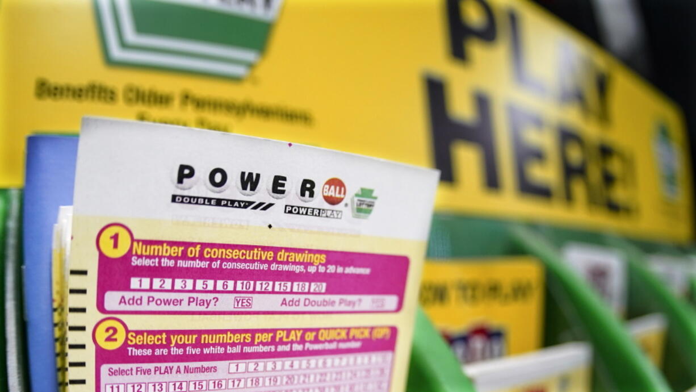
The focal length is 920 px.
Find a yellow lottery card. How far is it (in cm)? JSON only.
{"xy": [485, 305], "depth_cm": 52.1}
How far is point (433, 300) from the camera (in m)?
0.493
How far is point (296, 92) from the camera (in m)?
0.508
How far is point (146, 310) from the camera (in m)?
0.301
